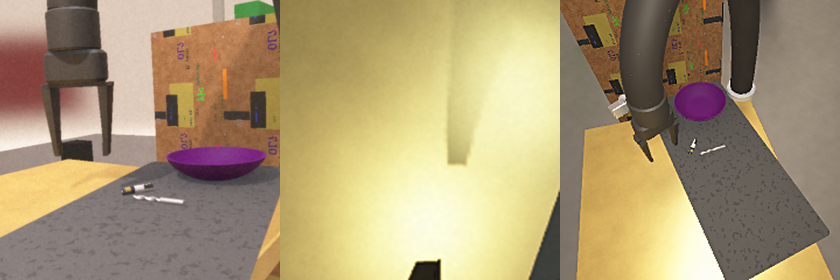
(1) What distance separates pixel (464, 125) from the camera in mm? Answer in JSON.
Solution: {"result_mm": 168}
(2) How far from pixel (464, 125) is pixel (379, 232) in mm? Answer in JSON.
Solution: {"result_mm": 62}
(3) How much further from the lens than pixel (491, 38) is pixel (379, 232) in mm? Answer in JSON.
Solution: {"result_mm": 25}
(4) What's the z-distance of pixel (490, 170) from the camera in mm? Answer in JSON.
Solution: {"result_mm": 171}
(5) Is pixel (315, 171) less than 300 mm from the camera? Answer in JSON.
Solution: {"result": true}
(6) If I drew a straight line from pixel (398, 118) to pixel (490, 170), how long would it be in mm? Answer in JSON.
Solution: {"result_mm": 44}
